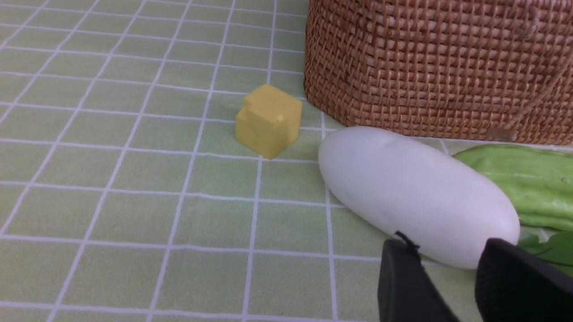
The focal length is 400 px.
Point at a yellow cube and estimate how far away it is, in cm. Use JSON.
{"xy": [267, 125], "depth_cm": 26.8}
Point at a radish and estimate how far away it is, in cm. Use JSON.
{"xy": [404, 186], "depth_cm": 21.4}
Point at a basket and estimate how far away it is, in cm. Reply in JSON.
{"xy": [448, 69], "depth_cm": 27.5}
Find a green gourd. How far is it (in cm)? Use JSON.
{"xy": [530, 171], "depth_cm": 23.6}
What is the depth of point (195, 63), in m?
0.367
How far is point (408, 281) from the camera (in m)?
0.088
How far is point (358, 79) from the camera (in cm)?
28.5
